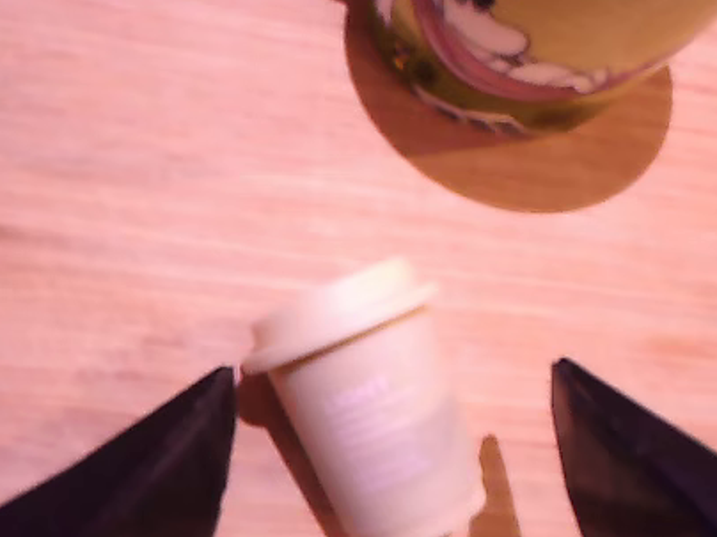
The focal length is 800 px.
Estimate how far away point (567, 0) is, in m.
0.139
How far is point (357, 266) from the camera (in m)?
0.167
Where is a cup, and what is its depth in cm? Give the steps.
Position in the image: (350, 358)
Opposite edges: (314, 290), (459, 525)
Apparent span = sqrt((459 - 314)^2 + (525 - 290)^2) = 276 px
Actual span: about 4.5 cm
Distance from the camera = focal length * actual span / apparent span = 800 * 4.5 / 276 = 13.0 cm
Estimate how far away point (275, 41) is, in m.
0.185
